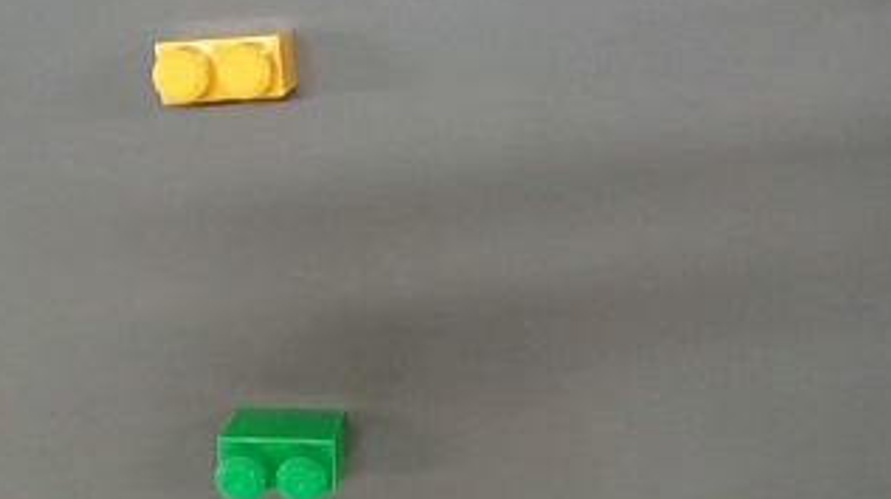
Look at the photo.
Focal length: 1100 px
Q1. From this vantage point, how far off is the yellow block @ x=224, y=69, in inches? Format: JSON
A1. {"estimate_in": 21.1}

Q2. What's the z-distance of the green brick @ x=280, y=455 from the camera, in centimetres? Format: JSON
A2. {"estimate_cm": 57.6}

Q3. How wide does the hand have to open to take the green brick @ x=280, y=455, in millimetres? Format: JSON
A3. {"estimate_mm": 66}

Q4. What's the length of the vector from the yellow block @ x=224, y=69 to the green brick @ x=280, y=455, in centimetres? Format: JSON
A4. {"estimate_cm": 20.7}

